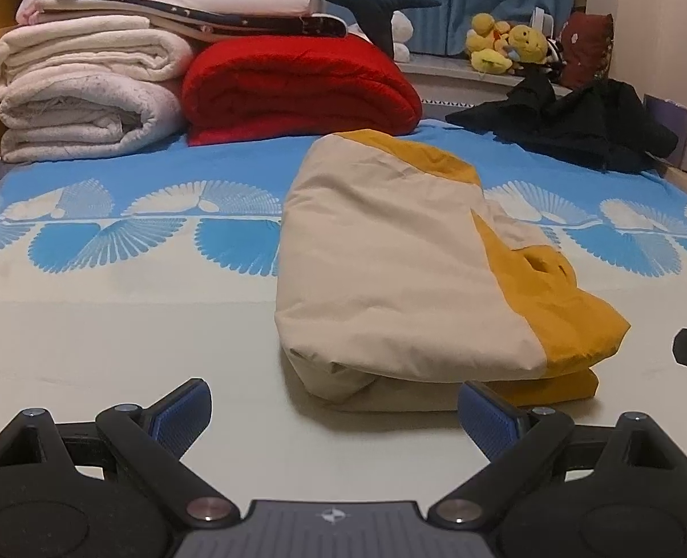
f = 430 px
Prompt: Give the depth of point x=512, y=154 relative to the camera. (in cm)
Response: Around 100.1 centimeters.

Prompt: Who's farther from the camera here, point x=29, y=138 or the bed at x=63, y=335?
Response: I'd go with point x=29, y=138.

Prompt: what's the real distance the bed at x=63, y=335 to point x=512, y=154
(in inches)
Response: My estimate is 40.7 inches.

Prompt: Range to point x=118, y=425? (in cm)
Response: That's 8.1 centimeters.

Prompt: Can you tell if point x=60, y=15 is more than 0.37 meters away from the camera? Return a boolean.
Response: true

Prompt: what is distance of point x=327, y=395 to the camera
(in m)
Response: That's 0.334 meters.

